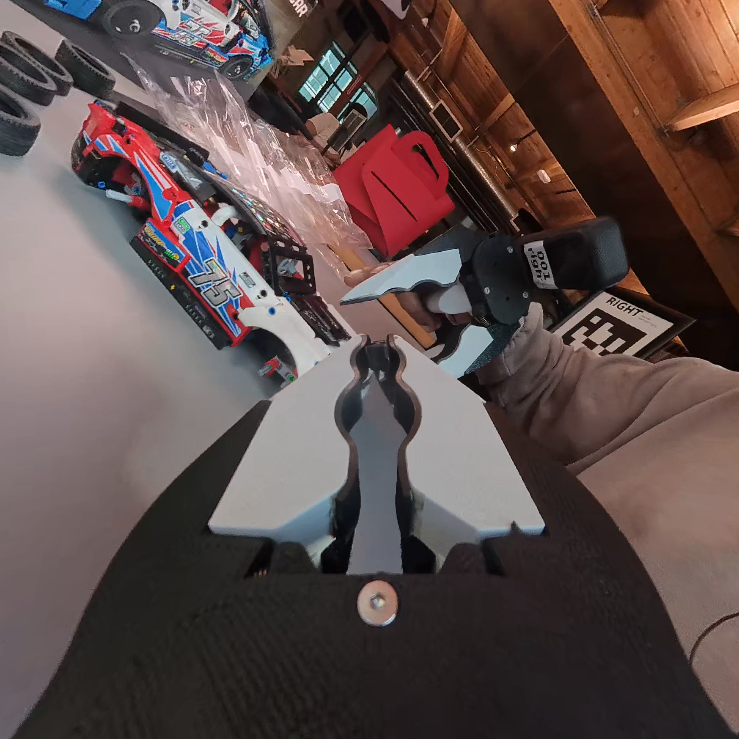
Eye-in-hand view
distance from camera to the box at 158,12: 42.6 cm
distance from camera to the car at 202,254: 23.9 cm
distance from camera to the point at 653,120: 313.8 cm
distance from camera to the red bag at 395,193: 99.0 cm
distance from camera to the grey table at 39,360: 14.7 cm
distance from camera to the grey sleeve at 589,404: 39.1 cm
